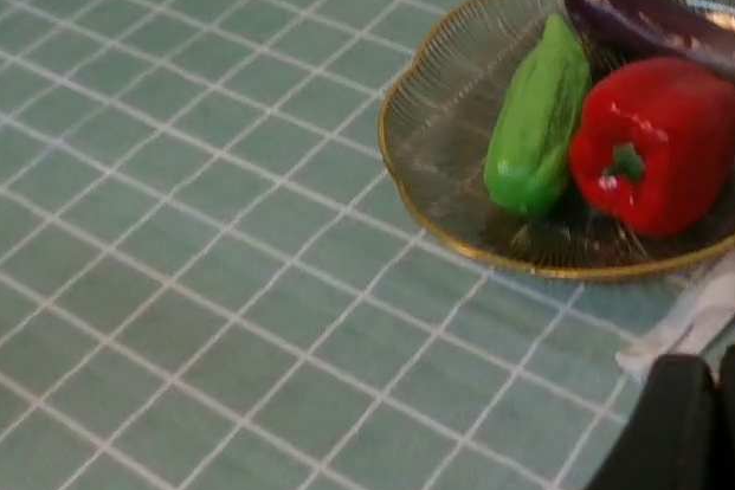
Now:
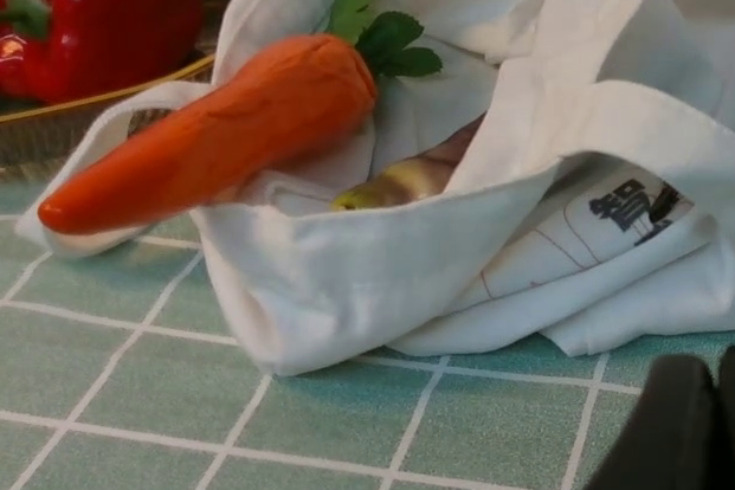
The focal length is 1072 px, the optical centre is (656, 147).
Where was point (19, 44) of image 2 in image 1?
[618, 181]
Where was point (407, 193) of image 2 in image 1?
out of view
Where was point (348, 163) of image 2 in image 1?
out of view
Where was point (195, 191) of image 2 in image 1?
out of view
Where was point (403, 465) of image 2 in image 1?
out of view
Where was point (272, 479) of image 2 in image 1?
out of view
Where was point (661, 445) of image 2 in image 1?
on the gripper
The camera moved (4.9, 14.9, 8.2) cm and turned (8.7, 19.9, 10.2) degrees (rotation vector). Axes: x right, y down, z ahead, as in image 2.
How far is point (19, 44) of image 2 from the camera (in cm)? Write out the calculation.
Match in image 1: (618, 181)
Lens distortion: small
Without the rotation = (618, 181) rotated by (-8.7, -19.9, -10.2) degrees = (245, 398)
Shift in y = 398 − 44 = 354 px
Pixels from centre = 398 − 147 = 251 px
Depth = (focal length × move down − pixels from centre × move ahead) ÷ shift = (1072 × 14.9 − 251 × 8.2) ÷ 354 = (15972.8 − 2058.2) ÷ 354 = 13914.6 ÷ 354 = 39.3 cm
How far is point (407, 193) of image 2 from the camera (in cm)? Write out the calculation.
Match in image 1: out of view, so can't triangulate
Estimated depth ≈ 31.2 cm
